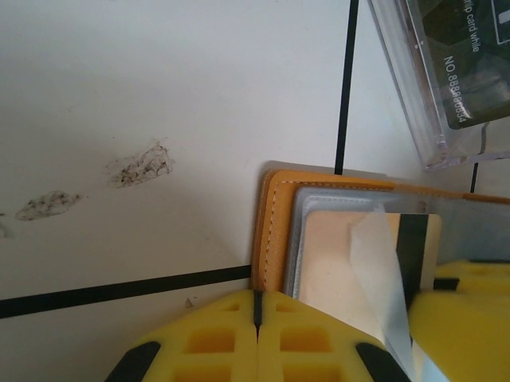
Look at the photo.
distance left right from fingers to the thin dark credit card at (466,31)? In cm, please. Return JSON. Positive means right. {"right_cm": 7.2}
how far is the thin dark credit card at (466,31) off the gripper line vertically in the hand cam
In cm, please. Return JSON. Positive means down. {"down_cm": -7.4}
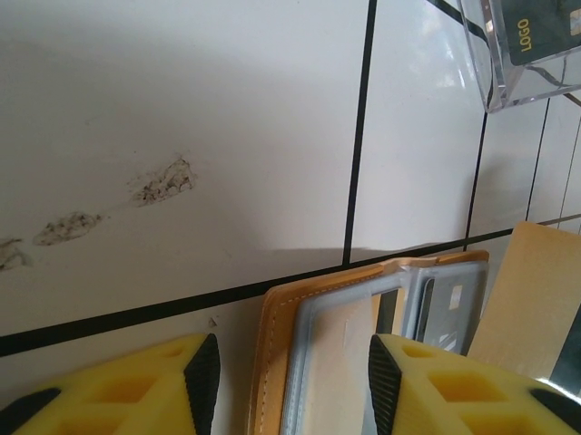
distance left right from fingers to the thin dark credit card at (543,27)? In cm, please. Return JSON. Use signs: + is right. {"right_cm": 10.9}
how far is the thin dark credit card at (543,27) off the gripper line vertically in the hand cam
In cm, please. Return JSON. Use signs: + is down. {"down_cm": -7.8}
